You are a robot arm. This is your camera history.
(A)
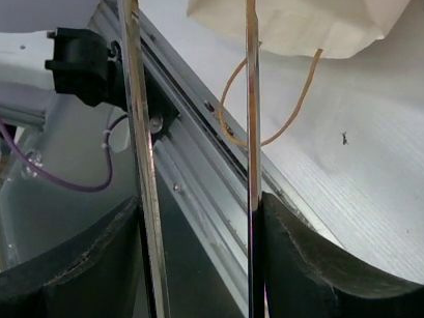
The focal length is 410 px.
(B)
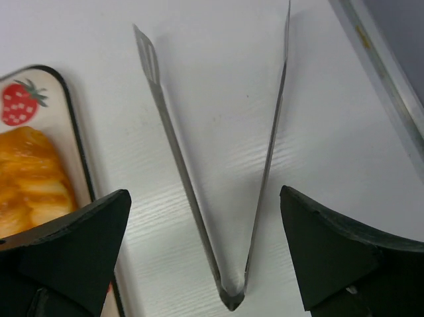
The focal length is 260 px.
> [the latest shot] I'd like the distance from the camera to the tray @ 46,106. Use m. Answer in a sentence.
The image puts the tray @ 46,106 at a depth of 0.287 meters.
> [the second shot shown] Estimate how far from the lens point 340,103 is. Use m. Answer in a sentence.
The z-distance from the camera to point 340,103 is 0.241 meters.
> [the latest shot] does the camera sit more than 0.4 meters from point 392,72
No.
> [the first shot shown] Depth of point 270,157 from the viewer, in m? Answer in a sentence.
Point 270,157 is at a depth of 0.439 meters.
